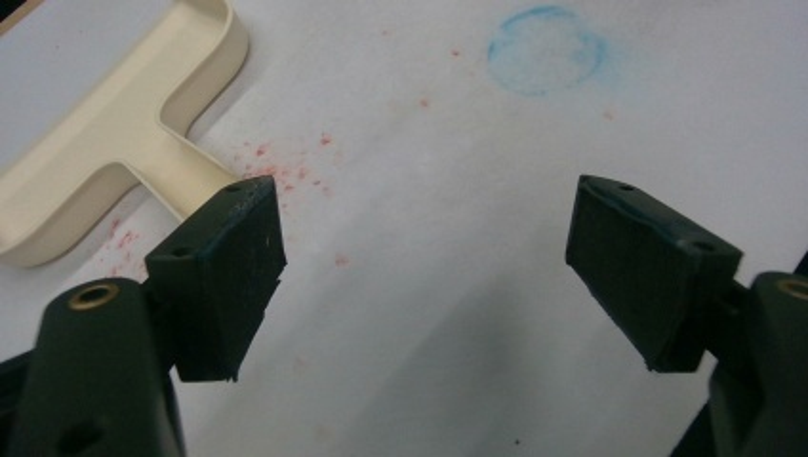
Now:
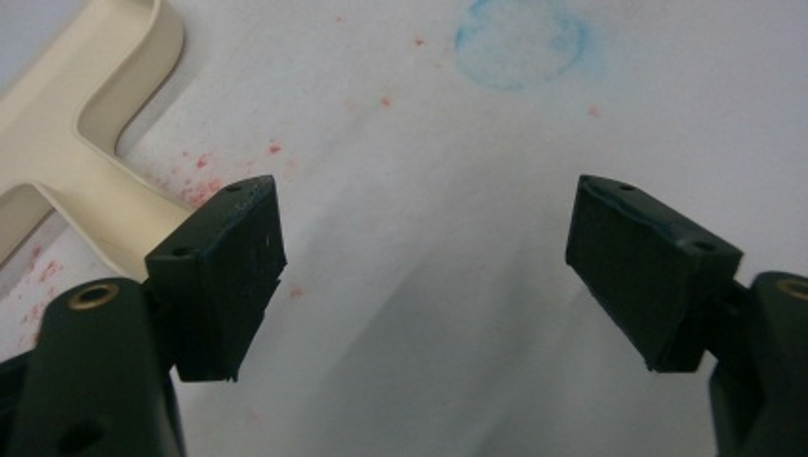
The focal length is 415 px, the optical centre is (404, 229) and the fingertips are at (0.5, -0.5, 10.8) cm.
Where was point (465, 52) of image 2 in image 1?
[496, 62]
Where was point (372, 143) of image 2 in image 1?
[411, 138]
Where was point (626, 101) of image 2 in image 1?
[637, 107]
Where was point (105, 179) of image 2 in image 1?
[182, 160]
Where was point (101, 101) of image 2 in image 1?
[178, 98]
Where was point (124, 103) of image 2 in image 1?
[197, 99]
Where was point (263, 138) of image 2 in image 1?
[315, 131]
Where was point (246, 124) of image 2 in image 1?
[301, 120]
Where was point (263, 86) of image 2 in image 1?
[317, 88]
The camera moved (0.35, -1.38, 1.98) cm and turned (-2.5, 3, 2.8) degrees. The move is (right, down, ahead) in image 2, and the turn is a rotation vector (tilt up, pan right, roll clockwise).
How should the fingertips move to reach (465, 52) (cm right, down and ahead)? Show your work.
In image 1: (496, 62)
Lens distortion: small, but the point shifts too little to triangulate reliably
Depth by eye ≈ 15.1 cm
Right of the camera = (x − centre x) × depth ÷ focal length = (465 − 404) × 15.1 ÷ 415 = 2.2 cm
Down from the camera = (y − centre y) × depth ÷ focal length = (52 − 229) × 15.1 ÷ 415 = -6.4 cm
From the fingertips = (right, down, depth) − fingertips = (2.2, -6.4, 15.1) − (0.5, -0.5, 10.8) = (1.7, -5.9, 4.3) cm
Would the fingertips close on that exact spot? no
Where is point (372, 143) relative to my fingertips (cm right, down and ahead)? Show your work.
In image 1: (411, 138)
Lens distortion: small
With the camera's turn undone = (411, 138) rotated by (2.5, -3, -2.8) degrees = (384, 119)
Disparity in y = 119 − 143 = -24 px
Pixels from centre = 119 − 229 = -110 px
Depth = (focal length × move down − pixels from centre × move ahead) ÷ disparity = (415 × (-1.38) − (-110) × 1.98) ÷ (-24) = (-572.7 − (-217.8)) ÷ (-24) = -354.9 ÷ (-24) = 14.8 cm
Right of the camera = (x − centre x) × depth ÷ focal length = (372 − 404) × 14.8 ÷ 415 = -1.1 cm
Down from the camera = (y − centre y) × depth ÷ focal length = (143 − 229) × 14.8 ÷ 415 = -3.1 cm
From the fingertips = (right, down, depth) − fingertips = (-1.1, -3.1, 14.8) − (0.5, -0.5, 10.8) = (-1.6, -2.6, 4.0) cm
Would the fingertips close on that exact spot? no
